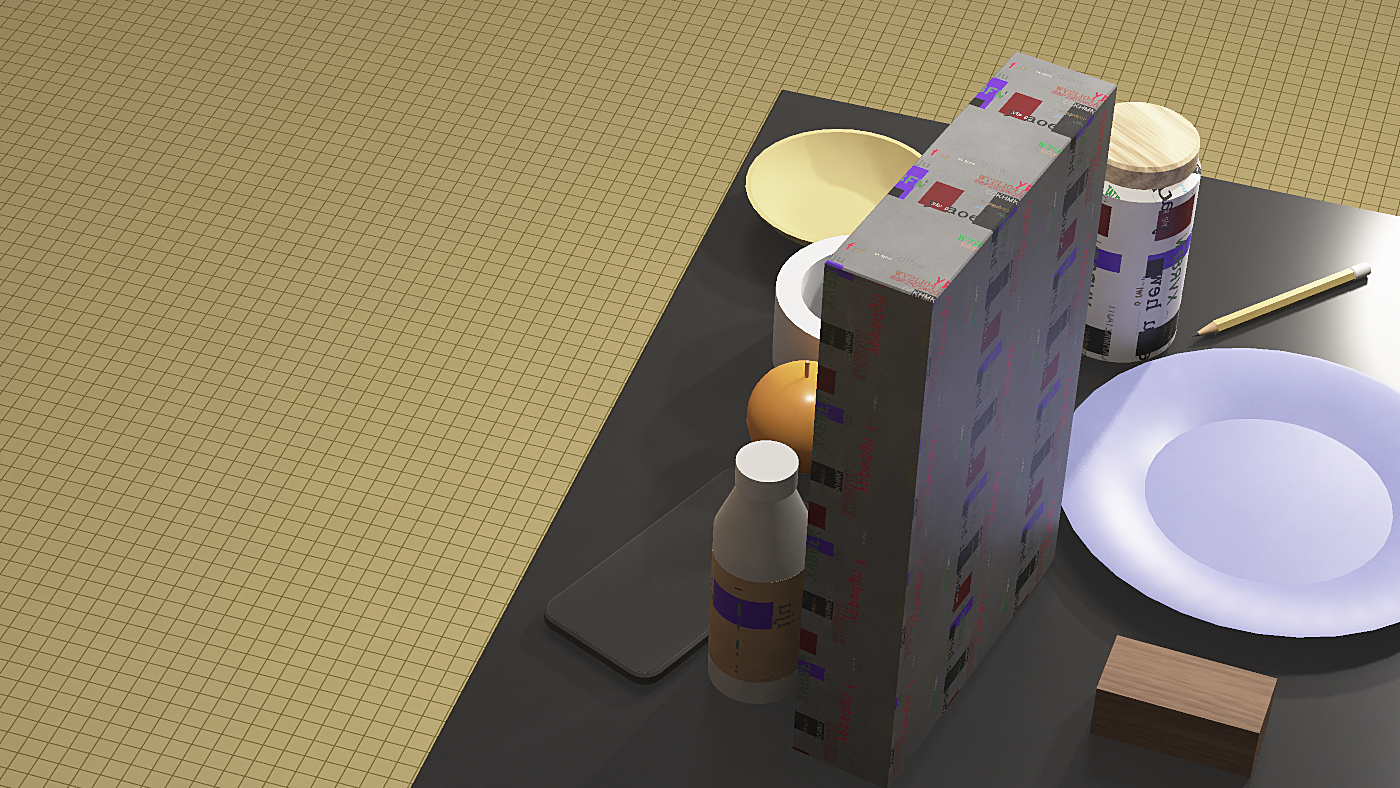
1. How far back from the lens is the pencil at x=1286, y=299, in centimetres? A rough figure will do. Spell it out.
One hundred eighty-six centimetres
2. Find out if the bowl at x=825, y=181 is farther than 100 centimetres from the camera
Yes
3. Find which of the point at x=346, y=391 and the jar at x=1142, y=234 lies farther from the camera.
The point at x=346, y=391
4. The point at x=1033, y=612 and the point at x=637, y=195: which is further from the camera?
The point at x=637, y=195
